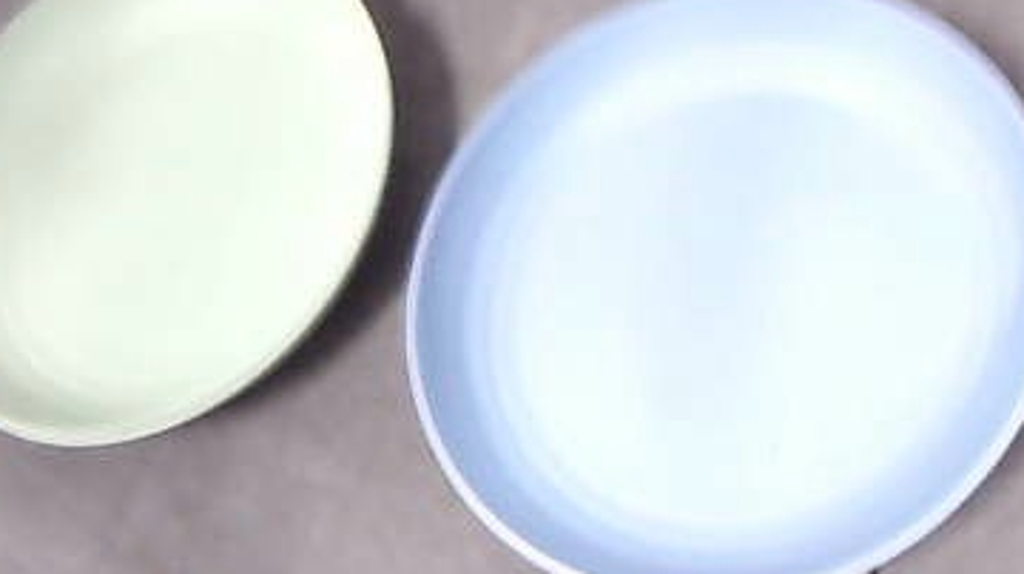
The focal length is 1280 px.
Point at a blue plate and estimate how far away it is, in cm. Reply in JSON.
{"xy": [740, 282], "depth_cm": 40.0}
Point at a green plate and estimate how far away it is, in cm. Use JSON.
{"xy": [152, 177], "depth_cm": 48.4}
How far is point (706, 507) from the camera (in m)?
0.382
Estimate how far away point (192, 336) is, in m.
0.456
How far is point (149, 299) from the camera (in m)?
0.467
